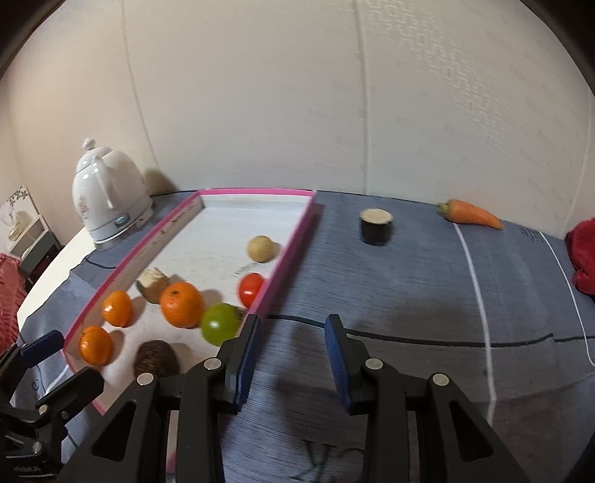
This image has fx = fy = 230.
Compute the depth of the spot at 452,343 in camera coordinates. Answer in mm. around 137 mm
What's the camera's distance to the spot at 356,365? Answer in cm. around 7.6 cm
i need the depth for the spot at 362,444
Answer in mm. around 100 mm
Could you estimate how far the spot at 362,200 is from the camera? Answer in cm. around 29.3 cm
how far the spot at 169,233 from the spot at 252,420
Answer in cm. around 25.7 cm
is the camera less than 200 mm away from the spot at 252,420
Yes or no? yes
